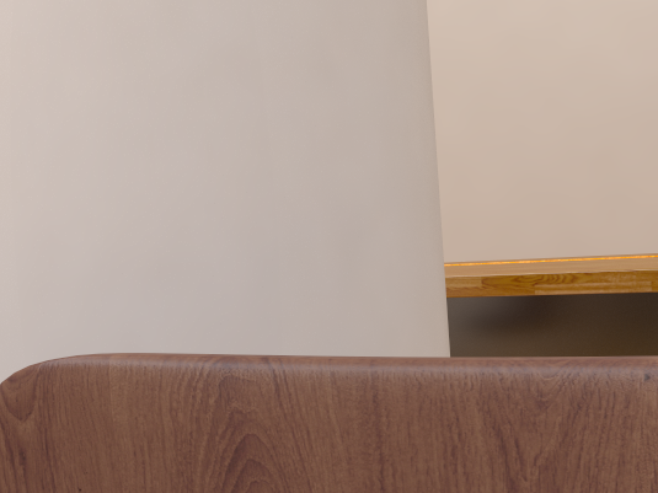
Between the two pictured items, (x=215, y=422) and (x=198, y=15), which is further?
(x=198, y=15)

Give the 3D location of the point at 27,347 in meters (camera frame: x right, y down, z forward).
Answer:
(-0.16, 0.06, 0.59)

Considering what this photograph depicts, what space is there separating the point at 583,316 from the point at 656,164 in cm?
187

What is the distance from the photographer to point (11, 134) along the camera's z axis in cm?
59

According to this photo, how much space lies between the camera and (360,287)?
25.4 inches

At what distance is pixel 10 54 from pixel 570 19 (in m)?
4.56

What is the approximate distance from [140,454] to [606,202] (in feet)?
15.2

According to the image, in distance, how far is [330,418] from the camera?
38 centimetres

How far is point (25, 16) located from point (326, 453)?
0.33 meters

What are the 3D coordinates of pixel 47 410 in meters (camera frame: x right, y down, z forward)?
(-0.11, 0.06, 0.42)

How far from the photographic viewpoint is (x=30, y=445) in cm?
42

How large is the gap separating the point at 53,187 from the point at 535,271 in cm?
198

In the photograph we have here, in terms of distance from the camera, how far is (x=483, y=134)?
5.09 m

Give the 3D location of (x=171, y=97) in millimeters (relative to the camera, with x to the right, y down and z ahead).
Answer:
(-86, -81, 589)

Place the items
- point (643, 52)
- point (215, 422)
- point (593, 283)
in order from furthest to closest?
point (643, 52)
point (593, 283)
point (215, 422)

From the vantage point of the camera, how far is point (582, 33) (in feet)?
15.9

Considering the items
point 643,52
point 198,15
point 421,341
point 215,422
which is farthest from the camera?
point 643,52

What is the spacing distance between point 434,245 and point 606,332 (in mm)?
2444

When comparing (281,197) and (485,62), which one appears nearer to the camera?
(281,197)

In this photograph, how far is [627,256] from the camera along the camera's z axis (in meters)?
2.94

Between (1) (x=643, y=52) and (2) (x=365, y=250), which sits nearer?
(2) (x=365, y=250)

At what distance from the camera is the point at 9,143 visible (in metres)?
0.59

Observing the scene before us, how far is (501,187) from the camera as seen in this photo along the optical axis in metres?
5.06
